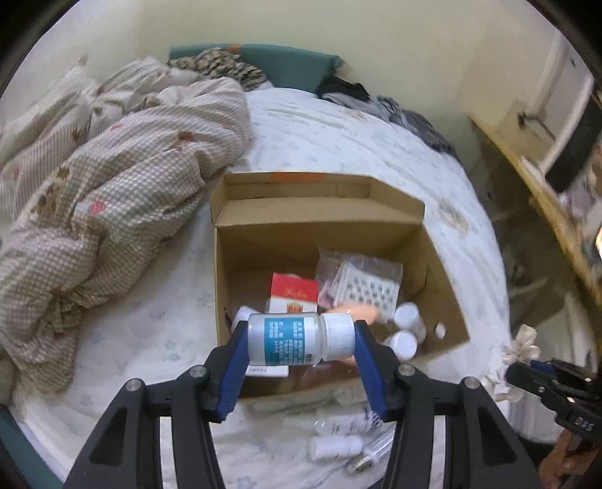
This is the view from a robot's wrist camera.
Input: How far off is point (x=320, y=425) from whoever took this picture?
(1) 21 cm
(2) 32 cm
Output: 1
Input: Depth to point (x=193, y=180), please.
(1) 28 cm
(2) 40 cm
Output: 1
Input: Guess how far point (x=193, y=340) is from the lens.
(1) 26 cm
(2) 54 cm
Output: 1
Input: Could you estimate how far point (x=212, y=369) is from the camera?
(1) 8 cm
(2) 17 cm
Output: 1
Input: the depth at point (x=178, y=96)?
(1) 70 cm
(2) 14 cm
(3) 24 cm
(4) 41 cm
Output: 4
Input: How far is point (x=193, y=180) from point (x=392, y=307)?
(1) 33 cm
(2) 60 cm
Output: 1
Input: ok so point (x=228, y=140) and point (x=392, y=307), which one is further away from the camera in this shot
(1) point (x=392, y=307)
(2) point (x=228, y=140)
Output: 2
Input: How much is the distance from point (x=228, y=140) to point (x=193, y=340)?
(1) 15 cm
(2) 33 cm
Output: 2
